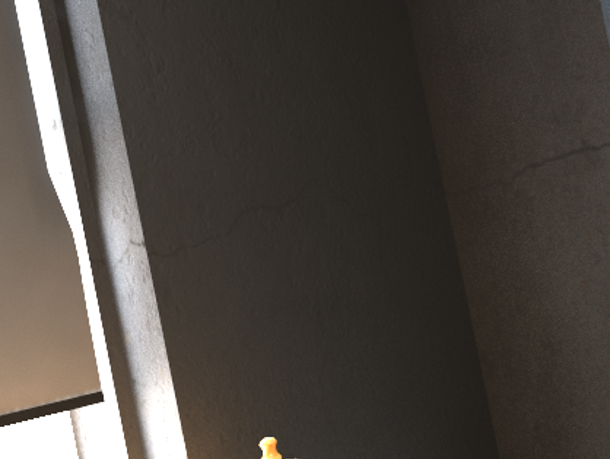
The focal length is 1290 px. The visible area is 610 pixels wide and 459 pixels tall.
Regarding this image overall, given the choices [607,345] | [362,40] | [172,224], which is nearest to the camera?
[172,224]

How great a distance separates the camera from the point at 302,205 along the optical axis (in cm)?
367

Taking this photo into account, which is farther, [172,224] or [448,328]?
[448,328]

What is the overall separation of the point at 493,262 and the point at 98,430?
1.28m

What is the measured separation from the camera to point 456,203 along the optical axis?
4001 mm

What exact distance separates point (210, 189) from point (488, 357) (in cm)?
108

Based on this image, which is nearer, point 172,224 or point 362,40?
point 172,224

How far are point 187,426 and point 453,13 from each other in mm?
1482

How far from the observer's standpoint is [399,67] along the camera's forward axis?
13.1ft

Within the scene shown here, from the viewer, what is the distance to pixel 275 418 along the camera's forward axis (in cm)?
350

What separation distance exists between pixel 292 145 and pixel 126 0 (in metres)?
0.64

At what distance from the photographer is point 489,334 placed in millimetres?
3973

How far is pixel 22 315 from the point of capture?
3.31 metres

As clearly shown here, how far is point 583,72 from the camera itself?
141 inches

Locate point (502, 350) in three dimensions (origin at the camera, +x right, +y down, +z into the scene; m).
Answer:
(0.59, 0.36, 3.94)

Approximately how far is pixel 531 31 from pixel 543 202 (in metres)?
0.48

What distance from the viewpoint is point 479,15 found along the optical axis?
3.83 meters

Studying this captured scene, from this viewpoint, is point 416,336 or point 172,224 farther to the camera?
point 416,336

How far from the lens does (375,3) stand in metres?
3.96

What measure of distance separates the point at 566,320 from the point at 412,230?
1.71ft

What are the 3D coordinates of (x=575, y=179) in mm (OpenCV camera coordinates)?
(738, -138, 3653)

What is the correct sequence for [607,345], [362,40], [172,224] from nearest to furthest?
[172,224], [607,345], [362,40]

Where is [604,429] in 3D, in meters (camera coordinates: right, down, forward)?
(0.83, 0.56, 3.70)
